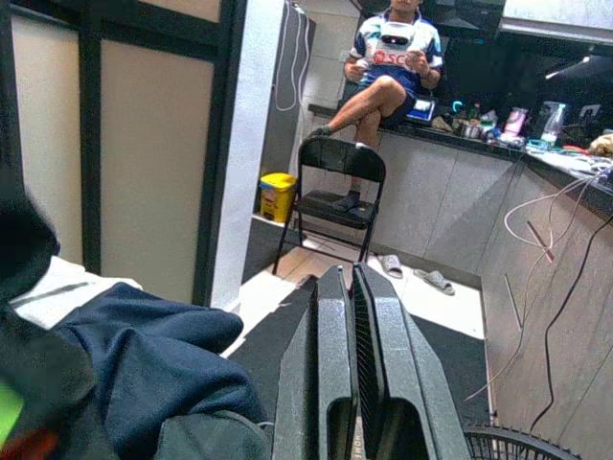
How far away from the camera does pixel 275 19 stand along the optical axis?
3.527 ft

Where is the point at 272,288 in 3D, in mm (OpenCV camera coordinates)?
(-145, 262, 1622)

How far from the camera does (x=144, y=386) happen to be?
190mm

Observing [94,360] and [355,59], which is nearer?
[94,360]

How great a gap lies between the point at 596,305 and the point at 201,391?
2.918ft

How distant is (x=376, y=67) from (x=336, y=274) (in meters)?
1.92

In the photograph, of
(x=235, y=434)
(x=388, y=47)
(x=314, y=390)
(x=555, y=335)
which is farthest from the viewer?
(x=388, y=47)

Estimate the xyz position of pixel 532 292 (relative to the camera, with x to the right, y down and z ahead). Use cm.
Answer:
(68.3, 20.2, 117.5)

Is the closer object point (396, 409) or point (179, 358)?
point (396, 409)

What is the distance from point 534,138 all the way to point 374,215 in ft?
3.42

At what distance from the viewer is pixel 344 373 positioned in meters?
0.07

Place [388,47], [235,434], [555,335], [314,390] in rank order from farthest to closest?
1. [388,47]
2. [555,335]
3. [235,434]
4. [314,390]

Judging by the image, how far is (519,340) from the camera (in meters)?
1.14

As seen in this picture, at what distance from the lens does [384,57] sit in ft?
5.91

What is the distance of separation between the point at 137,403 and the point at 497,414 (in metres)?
1.24

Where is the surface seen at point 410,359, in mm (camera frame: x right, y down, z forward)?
(20, 25, 73)

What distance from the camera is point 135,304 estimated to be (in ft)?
0.81

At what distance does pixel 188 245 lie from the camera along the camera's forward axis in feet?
3.52

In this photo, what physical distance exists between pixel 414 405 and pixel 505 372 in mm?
1325

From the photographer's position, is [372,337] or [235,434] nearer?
[372,337]

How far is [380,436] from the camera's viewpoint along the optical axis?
0.07 meters

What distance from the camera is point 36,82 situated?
70.1 cm

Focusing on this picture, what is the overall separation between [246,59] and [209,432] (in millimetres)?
995
